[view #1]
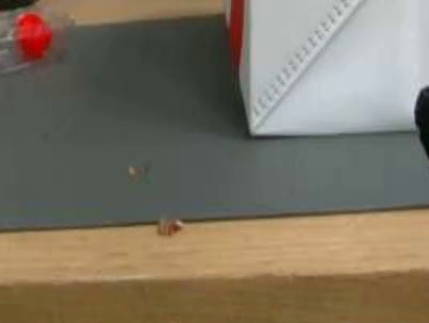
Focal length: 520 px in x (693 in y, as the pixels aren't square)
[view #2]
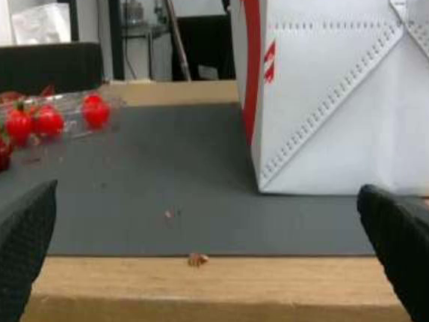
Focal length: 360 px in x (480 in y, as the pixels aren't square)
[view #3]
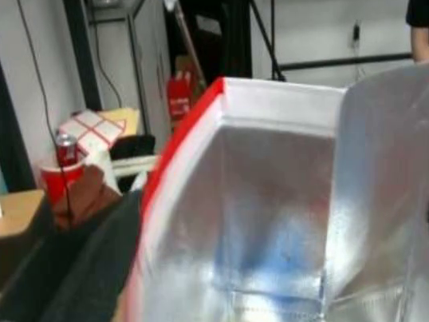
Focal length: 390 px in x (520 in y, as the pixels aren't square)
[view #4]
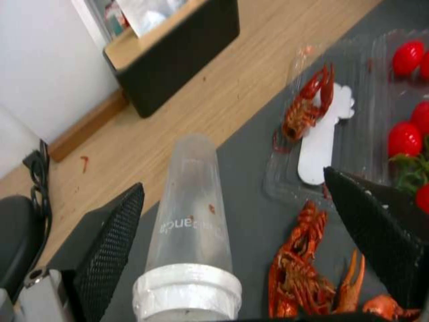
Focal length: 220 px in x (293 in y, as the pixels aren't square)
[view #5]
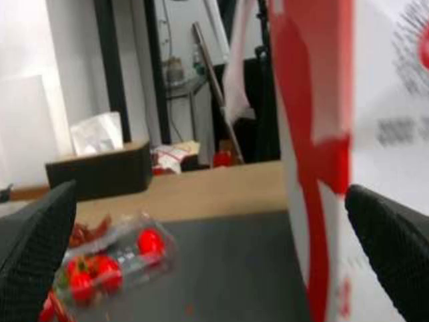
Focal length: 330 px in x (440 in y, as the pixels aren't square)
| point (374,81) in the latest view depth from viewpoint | 190 millimetres |
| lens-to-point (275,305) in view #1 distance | 222 millimetres |
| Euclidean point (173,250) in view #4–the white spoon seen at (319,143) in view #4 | 195 millimetres |
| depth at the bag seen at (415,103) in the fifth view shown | 192 millimetres |
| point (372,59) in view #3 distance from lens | 2677 millimetres |
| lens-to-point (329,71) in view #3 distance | 2718 millimetres |
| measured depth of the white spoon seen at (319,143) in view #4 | 262 millimetres |
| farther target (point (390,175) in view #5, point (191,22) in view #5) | point (191,22) in view #5 |
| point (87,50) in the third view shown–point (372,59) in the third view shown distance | 2111 millimetres |
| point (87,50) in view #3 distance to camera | 1207 millimetres |
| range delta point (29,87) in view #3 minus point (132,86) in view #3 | -779 millimetres |
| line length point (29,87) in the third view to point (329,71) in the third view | 2168 millimetres |
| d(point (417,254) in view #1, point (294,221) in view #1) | 51 millimetres |
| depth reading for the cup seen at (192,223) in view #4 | 187 millimetres |
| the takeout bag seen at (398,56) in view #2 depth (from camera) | 270 millimetres |
